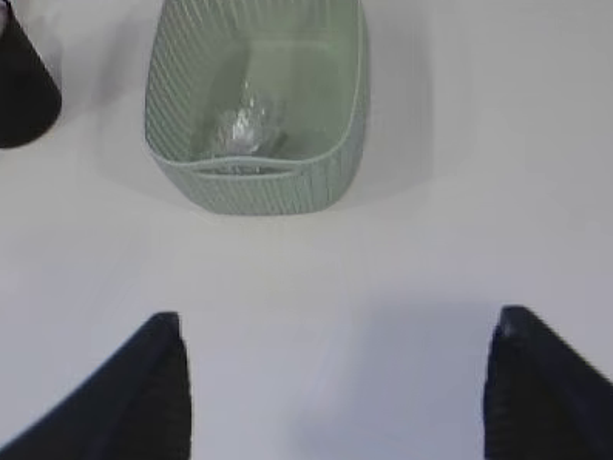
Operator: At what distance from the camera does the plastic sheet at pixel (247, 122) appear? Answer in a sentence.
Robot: Its depth is about 23.5 inches.
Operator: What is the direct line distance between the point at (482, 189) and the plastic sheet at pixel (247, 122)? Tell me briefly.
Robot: Close to 7.6 inches.
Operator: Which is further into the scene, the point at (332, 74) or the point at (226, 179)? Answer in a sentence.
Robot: The point at (332, 74) is farther.
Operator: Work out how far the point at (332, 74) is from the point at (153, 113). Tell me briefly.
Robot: Approximately 6.7 inches.
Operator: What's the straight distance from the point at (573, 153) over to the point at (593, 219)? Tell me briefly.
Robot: 2.4 inches or so.
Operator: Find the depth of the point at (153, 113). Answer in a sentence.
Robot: It's 22.3 inches away.
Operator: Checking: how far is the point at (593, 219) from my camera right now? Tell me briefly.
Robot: About 22.2 inches.
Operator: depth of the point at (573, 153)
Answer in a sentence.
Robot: I'd say 23.3 inches.
